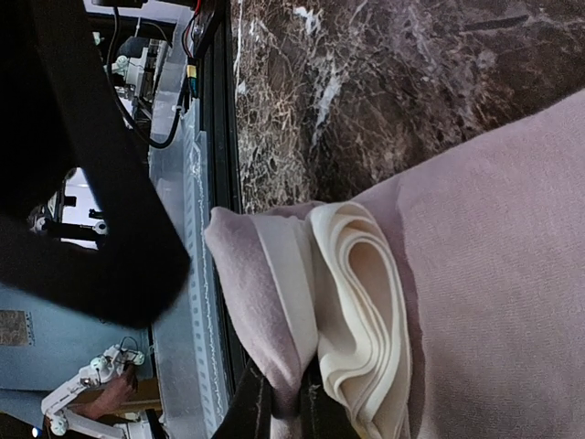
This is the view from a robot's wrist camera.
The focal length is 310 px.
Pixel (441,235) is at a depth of 6.2 cm.
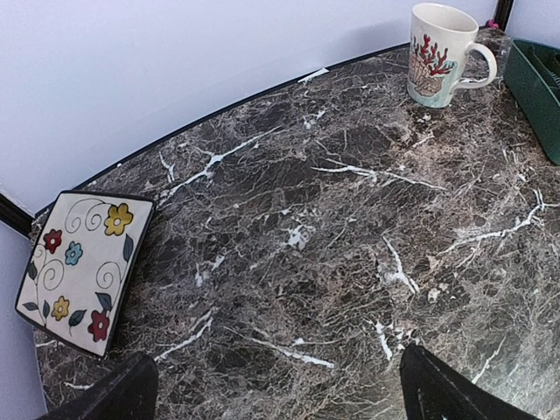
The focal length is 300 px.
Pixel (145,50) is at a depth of 34.4 cm.
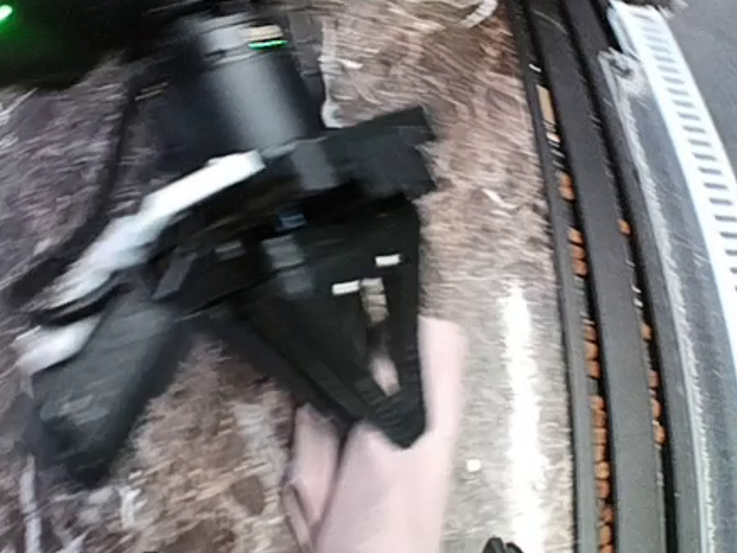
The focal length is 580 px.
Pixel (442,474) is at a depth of 19.9 cm.
